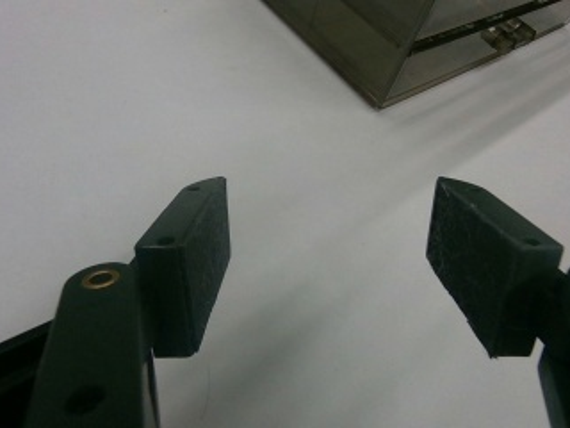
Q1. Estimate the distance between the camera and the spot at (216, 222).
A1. 9.5 centimeters.

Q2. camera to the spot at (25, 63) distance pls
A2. Roughly 17.4 centimeters.

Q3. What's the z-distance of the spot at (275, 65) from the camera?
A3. The spot at (275, 65) sits about 20.8 centimeters away.

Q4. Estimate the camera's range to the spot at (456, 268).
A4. It's roughly 9.2 centimeters from the lens.

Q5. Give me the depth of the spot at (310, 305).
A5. Estimated at 13.7 centimeters.

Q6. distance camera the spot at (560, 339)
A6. It's about 6.8 centimeters away.

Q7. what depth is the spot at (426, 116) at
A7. I'd say 20.9 centimeters.

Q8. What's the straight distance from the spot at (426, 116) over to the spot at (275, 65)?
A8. My estimate is 8.7 centimeters.

